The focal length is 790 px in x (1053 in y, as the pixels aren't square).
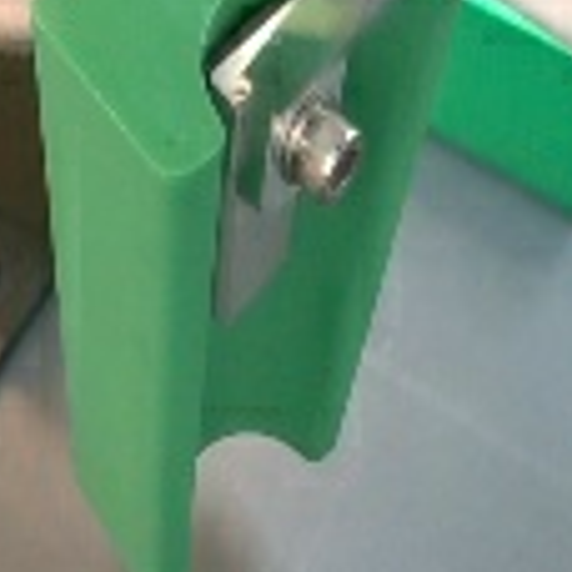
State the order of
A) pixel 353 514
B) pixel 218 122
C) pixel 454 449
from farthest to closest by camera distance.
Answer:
pixel 454 449 → pixel 353 514 → pixel 218 122

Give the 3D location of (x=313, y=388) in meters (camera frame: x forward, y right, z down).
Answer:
(0.189, 0.006, 0.018)

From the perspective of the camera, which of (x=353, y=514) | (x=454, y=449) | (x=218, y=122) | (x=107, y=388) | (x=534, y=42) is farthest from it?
(x=534, y=42)

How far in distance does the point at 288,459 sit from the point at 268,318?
0.089 m

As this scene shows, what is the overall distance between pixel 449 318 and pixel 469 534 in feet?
0.214

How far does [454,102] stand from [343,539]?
0.495ft

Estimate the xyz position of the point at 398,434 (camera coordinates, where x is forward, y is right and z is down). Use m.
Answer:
(0.268, 0.036, 0.037)

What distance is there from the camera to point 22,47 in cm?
22.9

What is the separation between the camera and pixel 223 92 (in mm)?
115

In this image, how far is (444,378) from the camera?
0.928ft

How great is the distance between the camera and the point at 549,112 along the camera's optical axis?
318 millimetres

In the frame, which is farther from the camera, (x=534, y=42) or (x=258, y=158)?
(x=534, y=42)

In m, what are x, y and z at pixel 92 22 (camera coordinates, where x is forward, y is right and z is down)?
(0.115, -0.029, -0.029)

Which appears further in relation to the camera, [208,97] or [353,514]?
[353,514]

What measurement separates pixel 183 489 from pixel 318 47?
7.2 cm

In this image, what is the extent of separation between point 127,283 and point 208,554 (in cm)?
12.4

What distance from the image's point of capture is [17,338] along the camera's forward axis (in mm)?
253

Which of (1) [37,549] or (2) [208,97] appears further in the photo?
(1) [37,549]

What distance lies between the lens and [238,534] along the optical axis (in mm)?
237

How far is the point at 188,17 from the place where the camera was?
11.7 centimetres

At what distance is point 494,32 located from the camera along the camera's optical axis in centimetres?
31.3

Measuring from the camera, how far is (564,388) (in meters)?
0.291
